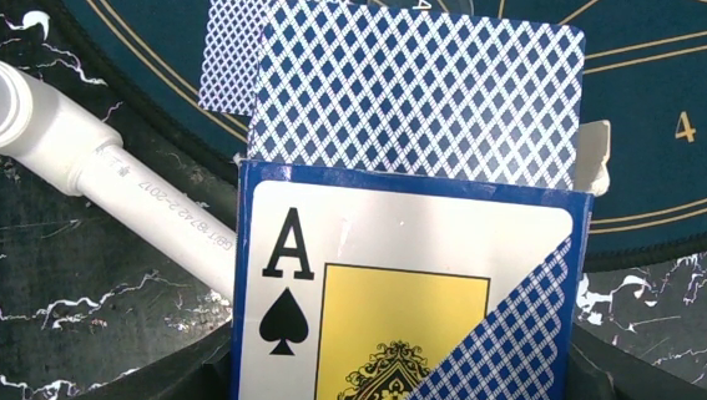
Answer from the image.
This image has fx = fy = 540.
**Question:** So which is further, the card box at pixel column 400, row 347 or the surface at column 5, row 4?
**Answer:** the surface at column 5, row 4

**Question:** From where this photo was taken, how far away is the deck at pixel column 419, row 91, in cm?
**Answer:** approx. 10.3 centimeters

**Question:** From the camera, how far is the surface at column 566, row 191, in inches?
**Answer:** approx. 3.9 inches

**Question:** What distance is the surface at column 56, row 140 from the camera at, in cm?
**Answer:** approx. 22.6 centimeters

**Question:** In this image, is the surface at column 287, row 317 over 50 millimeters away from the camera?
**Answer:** yep

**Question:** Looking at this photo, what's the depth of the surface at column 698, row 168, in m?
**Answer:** approx. 0.259 meters

